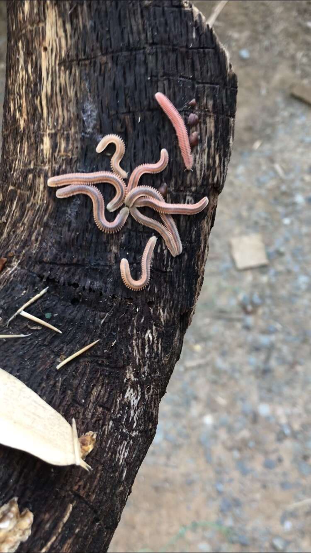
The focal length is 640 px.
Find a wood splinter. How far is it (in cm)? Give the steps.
Pixel: (76, 354)
Endpoints: (56, 367), (99, 339)
Apparent size = √((99 - 56)² + (367 - 339)²) = 51 px
Real size ≈ 1.7 cm
Depth = focal length × real size / apparent size = 640 × 1.7 / 51 = 21.3 cm
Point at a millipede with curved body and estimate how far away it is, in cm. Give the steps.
Pixel: (93, 180)
Endpoints: (50, 177), (125, 190)
Apparent size = √((125 - 50)² + (190 - 177)²) = 76 px
Real size ≈ 2.5 cm
Depth = focal length × real size / apparent size = 640 × 2.5 / 76 = 21.1 cm
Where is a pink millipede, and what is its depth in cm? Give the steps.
Pixel: (177, 127)
Endpoints: (161, 92), (191, 166)
Apparent size = √((191 - 161)² + (166 - 92)²) = 80 px
Real size ≈ 2.6 cm
Depth = focal length × real size / apparent size = 640 × 2.6 / 80 = 20.8 cm
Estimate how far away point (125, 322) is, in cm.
21.6
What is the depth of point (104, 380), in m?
0.21
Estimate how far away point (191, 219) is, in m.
0.22
